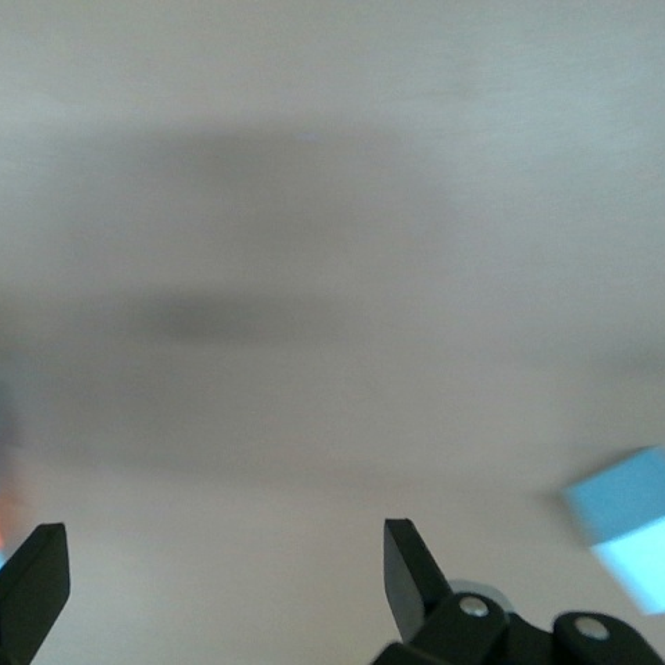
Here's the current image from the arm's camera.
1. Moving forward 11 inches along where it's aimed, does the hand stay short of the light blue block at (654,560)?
no
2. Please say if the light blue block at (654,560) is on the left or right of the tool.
right
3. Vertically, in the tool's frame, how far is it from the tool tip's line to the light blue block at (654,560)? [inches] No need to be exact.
4 down
